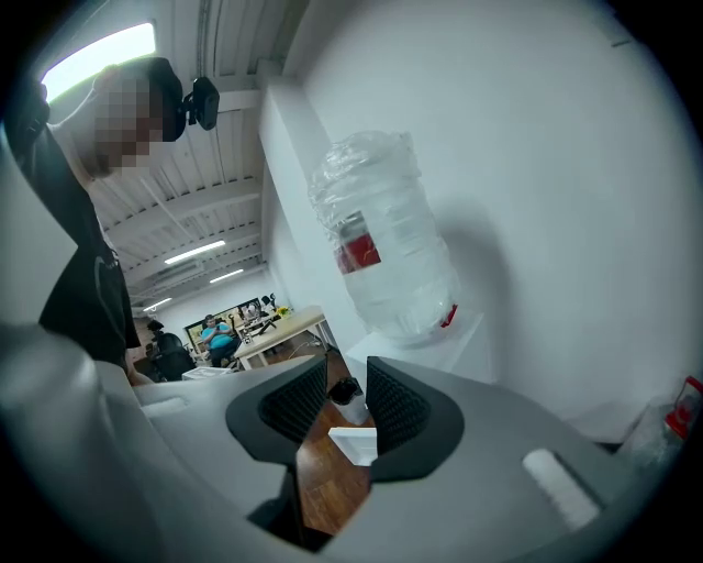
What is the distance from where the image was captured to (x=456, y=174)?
0.433 m

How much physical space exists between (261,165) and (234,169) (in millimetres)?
363

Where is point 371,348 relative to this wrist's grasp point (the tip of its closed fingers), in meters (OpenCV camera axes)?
(0.060, 0.139, 0.328)

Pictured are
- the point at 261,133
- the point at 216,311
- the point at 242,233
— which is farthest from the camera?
the point at 216,311

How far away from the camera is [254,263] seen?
3.992 m

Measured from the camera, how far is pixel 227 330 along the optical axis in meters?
2.511

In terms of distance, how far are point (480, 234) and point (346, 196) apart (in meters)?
0.450

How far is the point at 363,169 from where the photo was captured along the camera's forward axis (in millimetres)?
264

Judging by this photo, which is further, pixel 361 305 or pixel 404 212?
pixel 361 305

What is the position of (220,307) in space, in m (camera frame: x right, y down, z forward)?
(-3.276, 0.725, 3.452)

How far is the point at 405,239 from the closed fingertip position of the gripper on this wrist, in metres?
0.243

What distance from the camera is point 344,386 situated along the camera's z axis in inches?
42.42

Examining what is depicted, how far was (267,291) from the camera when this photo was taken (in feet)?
13.416

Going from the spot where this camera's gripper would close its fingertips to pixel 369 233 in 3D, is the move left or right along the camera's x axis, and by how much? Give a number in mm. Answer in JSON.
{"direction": "right", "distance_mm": 38}

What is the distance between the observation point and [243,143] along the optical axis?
1335 millimetres

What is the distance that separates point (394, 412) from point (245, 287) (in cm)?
465.6

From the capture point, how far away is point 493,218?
0.398 metres

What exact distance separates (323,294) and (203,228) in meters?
2.841

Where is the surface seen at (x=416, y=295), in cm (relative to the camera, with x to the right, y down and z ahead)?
(12.5, 3.3, 30.8)

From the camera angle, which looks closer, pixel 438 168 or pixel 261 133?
pixel 438 168

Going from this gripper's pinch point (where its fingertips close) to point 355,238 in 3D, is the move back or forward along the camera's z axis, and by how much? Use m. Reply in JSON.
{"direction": "forward", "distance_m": 0.206}

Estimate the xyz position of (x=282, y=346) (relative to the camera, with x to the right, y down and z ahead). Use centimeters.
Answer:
(-129.0, 127.7, 281.9)

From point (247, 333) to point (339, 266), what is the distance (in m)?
1.469

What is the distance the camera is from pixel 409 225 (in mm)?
286

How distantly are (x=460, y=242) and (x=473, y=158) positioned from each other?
275mm

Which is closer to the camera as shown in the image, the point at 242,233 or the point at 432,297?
the point at 432,297

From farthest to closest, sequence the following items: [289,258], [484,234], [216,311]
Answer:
[216,311] > [289,258] > [484,234]
